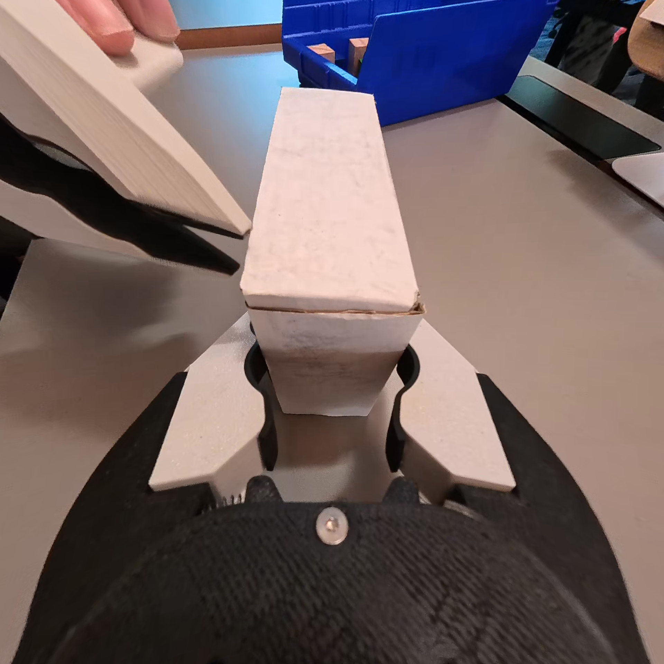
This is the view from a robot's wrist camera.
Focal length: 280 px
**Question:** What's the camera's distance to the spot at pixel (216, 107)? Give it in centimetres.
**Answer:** It's roughly 39.0 cm from the lens.

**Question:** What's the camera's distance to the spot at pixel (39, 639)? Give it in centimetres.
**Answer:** It's roughly 4.1 cm from the lens.

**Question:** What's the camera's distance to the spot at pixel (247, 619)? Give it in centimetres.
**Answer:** It's roughly 4.0 cm from the lens.

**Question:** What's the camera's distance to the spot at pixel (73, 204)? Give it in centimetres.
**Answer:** It's roughly 7.9 cm from the lens.

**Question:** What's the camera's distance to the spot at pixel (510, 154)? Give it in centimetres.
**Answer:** It's roughly 33.3 cm from the lens.

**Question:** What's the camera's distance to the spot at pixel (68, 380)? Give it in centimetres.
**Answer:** It's roughly 17.7 cm from the lens.

